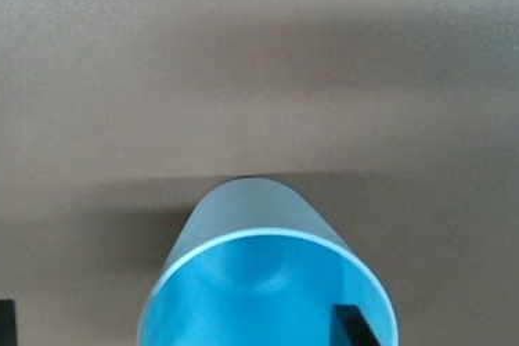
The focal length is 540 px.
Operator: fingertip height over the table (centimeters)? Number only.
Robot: 7.6
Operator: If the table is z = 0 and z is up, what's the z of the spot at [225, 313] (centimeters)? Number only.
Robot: 1.6
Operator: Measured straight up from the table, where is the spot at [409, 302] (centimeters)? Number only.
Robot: 0.0
